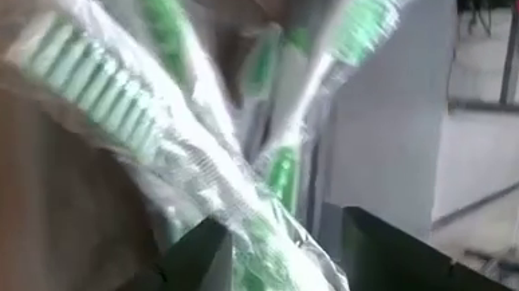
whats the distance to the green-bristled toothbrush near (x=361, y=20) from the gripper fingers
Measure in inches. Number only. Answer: 2.8
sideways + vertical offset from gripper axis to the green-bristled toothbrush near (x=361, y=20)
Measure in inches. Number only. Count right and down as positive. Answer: [0.9, -1.8]
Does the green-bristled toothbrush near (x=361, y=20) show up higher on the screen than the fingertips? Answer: yes
